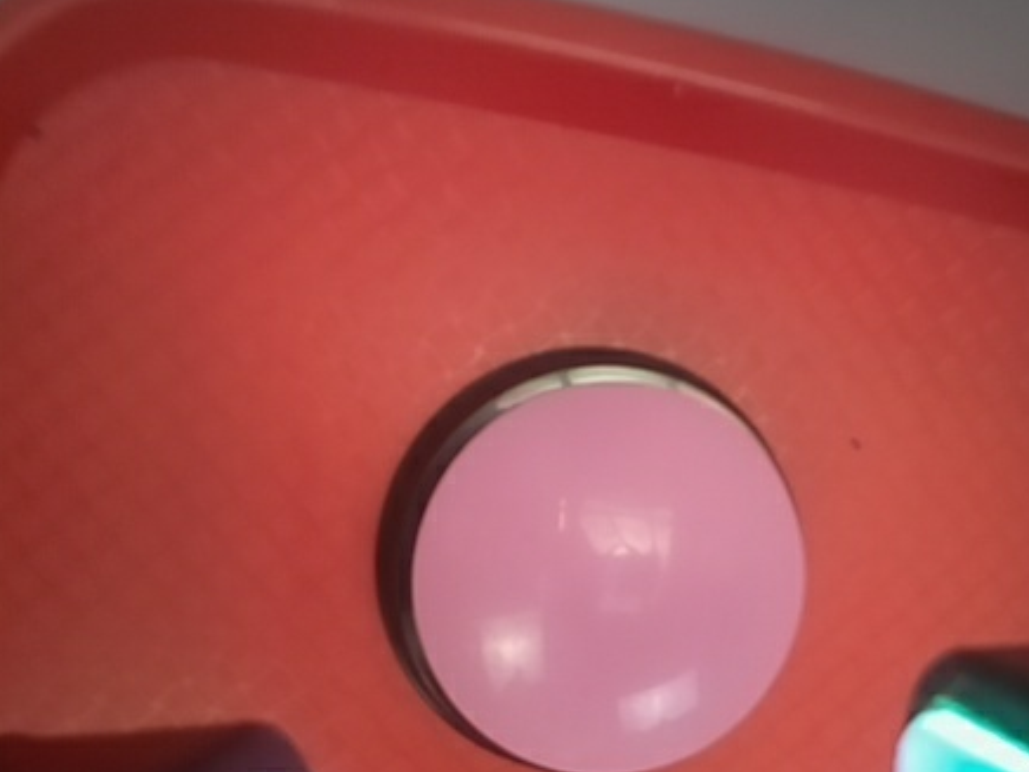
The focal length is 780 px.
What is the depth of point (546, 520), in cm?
13.3
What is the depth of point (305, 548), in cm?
15.7
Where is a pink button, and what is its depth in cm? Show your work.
Pixel: (603, 570)
Opposite edges: (378, 561), (805, 561)
Span in the image = 805 - 378 = 427 px
Physical span ~ 7.8 cm
Depth = focal length * physical span / span in the image = 780 * 7.8 / 427 = 14.2 cm
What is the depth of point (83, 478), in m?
0.148
